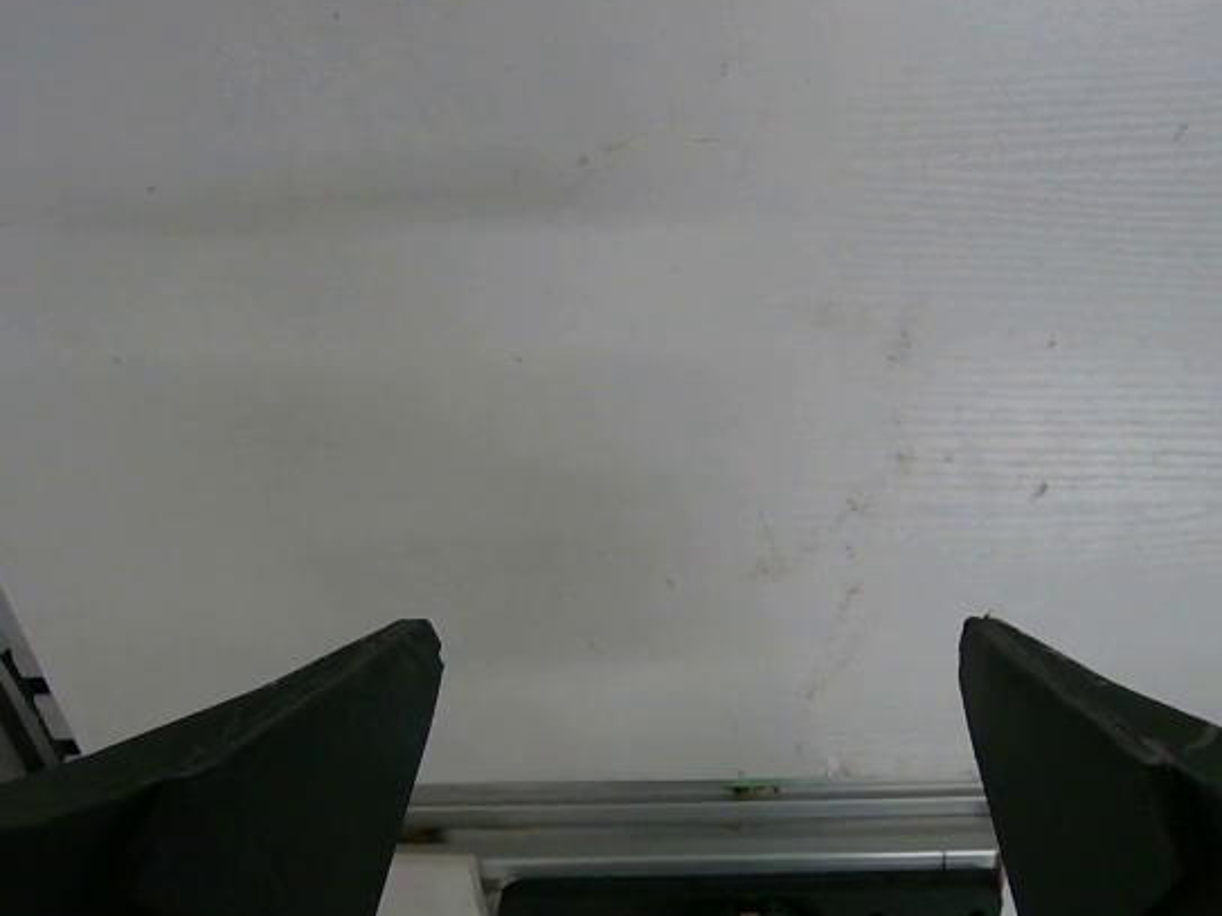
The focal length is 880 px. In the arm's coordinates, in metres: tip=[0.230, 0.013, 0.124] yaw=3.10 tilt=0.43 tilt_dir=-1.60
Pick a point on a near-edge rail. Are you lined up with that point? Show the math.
Near-edge rail: at (721, 793)
Spot straight below the gripper: (707, 418)
Gap right in the picture ≈ 0.003 m
Gap up in the picture ≈ -0.147 m
Picture right, in the arm's axes = (cos(yaw), sin(yaw)) = (cos(3.10), sin(3.10)) = (-0.999, 0.042)
Picture up, in the arm's axes = (-sin(yaw), cos(yaw)) = (-0.042, -0.999)
Move = gap right × picture right + gap up × picture up = 0.003 × (-0.999, 0.042) + (-0.147) × (-0.042, -0.999) = (0.003, 0.147) m
New position = tip + move = (0.230, 0.013) + (0.003, 0.147) = (0.233, 0.160) m
Length of the move = √(0.003² + 0.147²) = 0.147 m
Lined up (within 0.02 m)? 0.147 ≥ 0.02, so no
